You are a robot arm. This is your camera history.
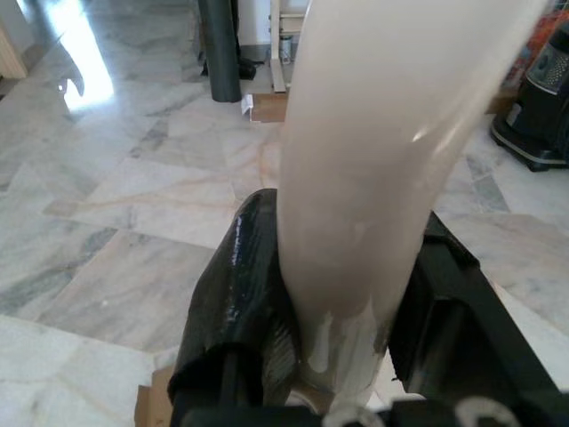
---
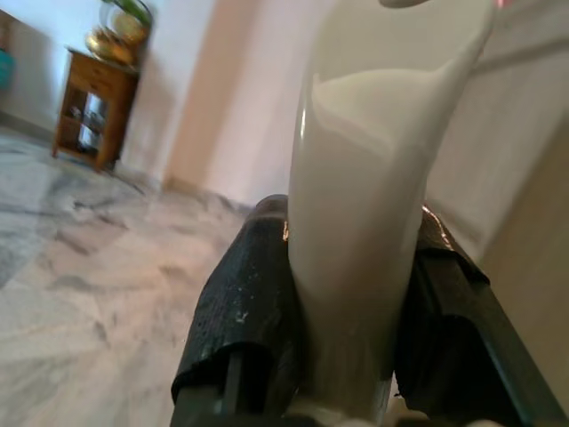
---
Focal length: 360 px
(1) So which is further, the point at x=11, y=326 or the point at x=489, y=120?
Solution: The point at x=11, y=326
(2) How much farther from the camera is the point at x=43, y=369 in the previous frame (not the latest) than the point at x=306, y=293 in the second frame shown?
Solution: 70.1 centimeters
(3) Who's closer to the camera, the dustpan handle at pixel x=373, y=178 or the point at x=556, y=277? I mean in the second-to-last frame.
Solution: The dustpan handle at pixel x=373, y=178
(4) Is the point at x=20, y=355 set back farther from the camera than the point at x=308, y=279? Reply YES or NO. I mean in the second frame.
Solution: YES
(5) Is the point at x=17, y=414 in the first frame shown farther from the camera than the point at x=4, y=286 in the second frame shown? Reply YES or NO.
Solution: NO
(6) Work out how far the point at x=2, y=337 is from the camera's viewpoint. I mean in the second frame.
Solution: 99.0 centimeters
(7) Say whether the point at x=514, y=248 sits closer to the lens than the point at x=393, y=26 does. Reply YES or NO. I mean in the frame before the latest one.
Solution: NO
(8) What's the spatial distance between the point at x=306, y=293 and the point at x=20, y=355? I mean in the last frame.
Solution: 121.1 centimeters
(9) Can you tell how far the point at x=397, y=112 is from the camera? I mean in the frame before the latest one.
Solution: 8.0 centimeters
